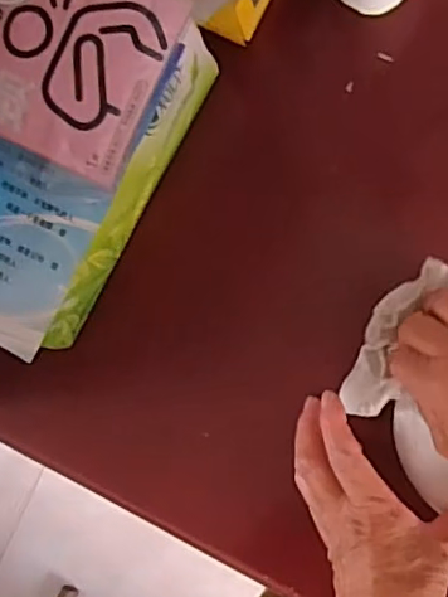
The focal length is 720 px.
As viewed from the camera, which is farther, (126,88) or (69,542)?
(69,542)

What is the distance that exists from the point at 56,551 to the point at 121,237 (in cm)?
93.6

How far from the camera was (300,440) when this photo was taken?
45.8cm

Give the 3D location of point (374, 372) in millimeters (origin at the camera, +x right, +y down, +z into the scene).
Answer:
(102, 50, 479)

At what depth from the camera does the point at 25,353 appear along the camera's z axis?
0.440 m

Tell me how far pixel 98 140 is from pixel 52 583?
1.064m

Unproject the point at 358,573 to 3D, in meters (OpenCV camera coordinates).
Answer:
(0.080, 0.164, 0.419)

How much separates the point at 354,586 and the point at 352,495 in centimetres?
5.3

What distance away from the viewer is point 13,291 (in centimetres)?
44.8

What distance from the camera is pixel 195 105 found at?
0.511 meters

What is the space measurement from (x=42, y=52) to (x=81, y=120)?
0.156ft

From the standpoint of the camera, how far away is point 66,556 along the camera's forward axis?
128.3 cm

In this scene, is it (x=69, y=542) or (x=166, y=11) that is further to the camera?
(x=69, y=542)

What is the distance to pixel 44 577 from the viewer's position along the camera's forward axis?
129.1 centimetres

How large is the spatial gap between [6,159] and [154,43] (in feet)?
0.377

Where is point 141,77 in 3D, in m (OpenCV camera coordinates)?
(-0.046, -0.127, 0.426)

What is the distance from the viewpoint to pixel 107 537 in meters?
1.262

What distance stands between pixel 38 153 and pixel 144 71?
0.261 ft

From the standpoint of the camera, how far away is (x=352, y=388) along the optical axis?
479 millimetres

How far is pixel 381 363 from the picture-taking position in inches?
18.88
